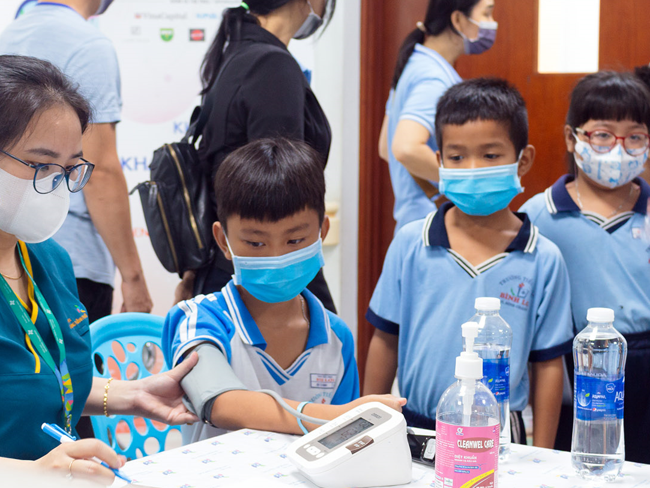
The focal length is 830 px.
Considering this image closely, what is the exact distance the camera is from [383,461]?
1171 millimetres

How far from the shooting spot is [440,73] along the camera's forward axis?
2576 millimetres

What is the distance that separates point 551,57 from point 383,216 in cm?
98

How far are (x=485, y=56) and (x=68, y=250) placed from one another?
6.28 ft

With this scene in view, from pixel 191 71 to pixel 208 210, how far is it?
1.57 m

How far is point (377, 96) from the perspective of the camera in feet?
11.9

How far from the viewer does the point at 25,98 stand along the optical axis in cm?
122

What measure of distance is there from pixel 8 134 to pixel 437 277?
3.01 ft

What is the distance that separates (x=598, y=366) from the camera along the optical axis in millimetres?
1314

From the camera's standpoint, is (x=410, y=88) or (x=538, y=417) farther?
(x=410, y=88)

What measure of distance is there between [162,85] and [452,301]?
207cm

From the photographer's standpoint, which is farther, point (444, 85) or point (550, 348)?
point (444, 85)

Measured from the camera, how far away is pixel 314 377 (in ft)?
5.14

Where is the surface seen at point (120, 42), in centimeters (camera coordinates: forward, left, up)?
(337, 84, 83)

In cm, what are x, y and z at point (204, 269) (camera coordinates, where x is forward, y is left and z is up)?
(199, 29, -6)

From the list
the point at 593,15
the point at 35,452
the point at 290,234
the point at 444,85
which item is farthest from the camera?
the point at 593,15

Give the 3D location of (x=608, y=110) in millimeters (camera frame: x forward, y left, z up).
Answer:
(1937, -658, 311)

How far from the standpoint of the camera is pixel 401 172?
2610 millimetres

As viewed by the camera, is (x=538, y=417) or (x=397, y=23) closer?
(x=538, y=417)

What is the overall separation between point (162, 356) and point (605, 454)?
4.67 ft

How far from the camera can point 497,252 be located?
5.75 ft

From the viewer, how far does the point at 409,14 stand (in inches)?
140

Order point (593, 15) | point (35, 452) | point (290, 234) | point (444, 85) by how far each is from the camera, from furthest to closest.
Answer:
point (593, 15) > point (444, 85) > point (290, 234) > point (35, 452)
